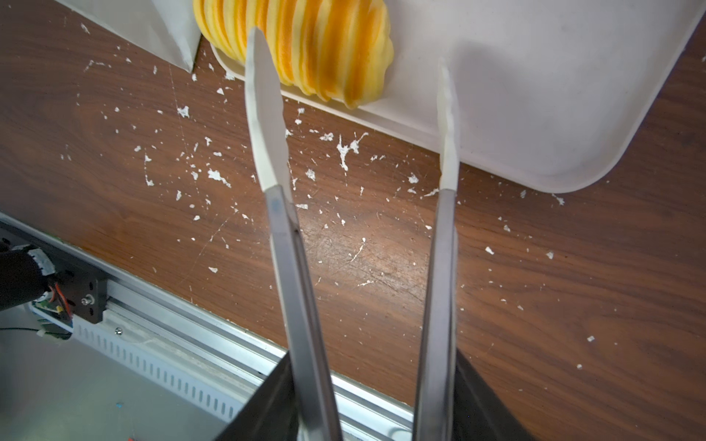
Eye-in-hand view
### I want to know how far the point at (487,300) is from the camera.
In camera coordinates, the point at (487,300) has a depth of 20.5 centimetres.

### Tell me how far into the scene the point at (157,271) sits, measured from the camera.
The estimated depth of the point at (157,271) from the camera is 27.9 centimetres.

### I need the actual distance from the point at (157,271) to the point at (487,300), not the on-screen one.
A string stretched from the point at (157,271) to the point at (487,300) would measure 34.2 centimetres.

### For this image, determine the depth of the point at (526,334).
Seen from the camera, the point at (526,334) lies at a depth of 19.9 centimetres.

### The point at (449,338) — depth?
The distance from the camera to the point at (449,338) is 6.9 centimetres.

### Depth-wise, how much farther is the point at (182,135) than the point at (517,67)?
In this image, the point at (182,135) is behind the point at (517,67) by roughly 9.2 centimetres.

